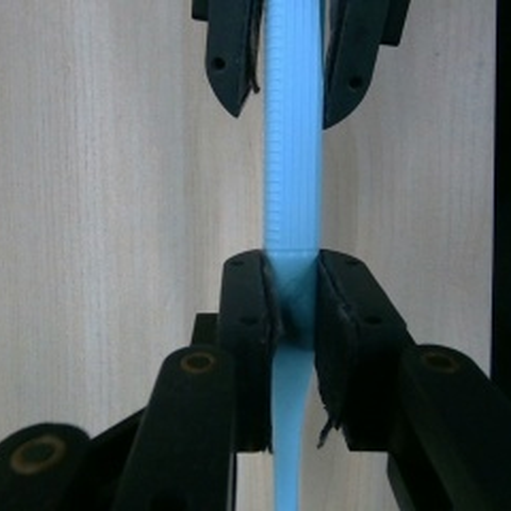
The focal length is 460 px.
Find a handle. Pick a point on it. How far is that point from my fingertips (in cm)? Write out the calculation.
Where the fingertips would meet: at (292, 286), depth ≈ 11.4 cm
Handle: at (292, 160), depth ≈ 8.4 cm
Ahead = object depth − fingertip depth = 8.4 − 11.4 = -3.0 cm
Right of the fingertips ≈ -0.2 cm
Down from the fingertips ≈ -2.5 cm
Distance = √(ahead² + right² + down²) = √((-3.0)² + (-0.2)² + (-2.5)²) = 3.9 cm
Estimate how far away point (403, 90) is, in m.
0.161
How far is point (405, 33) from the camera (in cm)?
16.0
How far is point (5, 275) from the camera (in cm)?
16.1
